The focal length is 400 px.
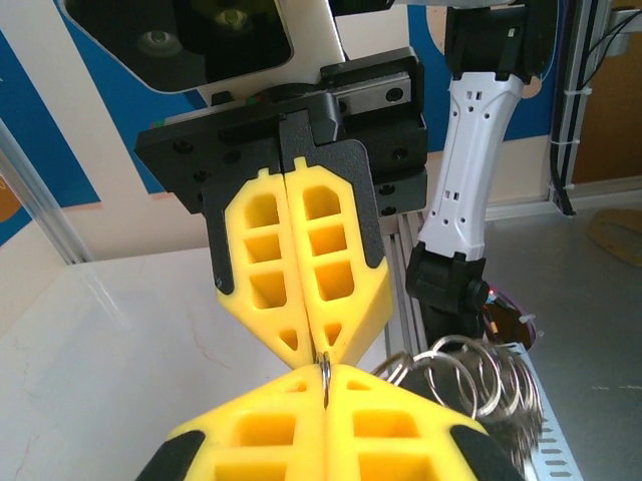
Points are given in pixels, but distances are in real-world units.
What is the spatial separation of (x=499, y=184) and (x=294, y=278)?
717 millimetres

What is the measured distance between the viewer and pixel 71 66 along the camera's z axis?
0.672m

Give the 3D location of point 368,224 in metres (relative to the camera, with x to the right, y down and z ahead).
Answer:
(0.014, -0.004, 0.114)

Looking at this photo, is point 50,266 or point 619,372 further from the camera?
point 50,266

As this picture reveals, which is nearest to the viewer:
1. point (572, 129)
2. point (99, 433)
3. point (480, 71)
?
point (480, 71)

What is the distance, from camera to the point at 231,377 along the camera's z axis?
1.808 feet

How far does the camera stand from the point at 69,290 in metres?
0.809

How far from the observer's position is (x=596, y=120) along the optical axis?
2.189 ft

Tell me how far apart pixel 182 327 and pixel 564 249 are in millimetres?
634

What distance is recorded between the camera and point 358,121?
0.145 meters

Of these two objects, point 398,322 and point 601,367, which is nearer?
point 601,367

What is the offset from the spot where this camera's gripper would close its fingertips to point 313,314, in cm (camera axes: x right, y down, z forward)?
(-0.4, -1.4, 1.7)

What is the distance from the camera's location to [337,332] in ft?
0.366

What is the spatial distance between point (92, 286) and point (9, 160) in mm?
289

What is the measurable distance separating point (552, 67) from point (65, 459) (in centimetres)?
88.6

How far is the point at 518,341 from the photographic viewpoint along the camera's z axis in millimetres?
507

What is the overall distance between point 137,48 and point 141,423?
21.50 inches

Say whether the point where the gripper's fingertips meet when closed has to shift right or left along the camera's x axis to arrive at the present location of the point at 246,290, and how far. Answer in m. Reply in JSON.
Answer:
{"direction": "left", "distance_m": 0.024}

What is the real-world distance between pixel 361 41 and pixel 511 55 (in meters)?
0.303

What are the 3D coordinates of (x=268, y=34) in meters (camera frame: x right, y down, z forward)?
(-0.014, -0.053, 0.102)

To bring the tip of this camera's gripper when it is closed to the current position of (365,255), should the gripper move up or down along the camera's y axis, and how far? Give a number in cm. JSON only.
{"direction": "up", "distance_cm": 3.1}

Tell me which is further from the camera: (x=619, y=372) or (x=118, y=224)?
(x=118, y=224)

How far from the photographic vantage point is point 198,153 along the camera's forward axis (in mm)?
136

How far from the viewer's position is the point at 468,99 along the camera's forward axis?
0.389 meters

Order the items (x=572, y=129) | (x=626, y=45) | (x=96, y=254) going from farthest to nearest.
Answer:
(x=96, y=254) > (x=572, y=129) > (x=626, y=45)

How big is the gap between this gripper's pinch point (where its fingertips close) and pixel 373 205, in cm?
5.2

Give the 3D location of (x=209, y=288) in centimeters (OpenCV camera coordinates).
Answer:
(-20.7, 8.8, 72.5)
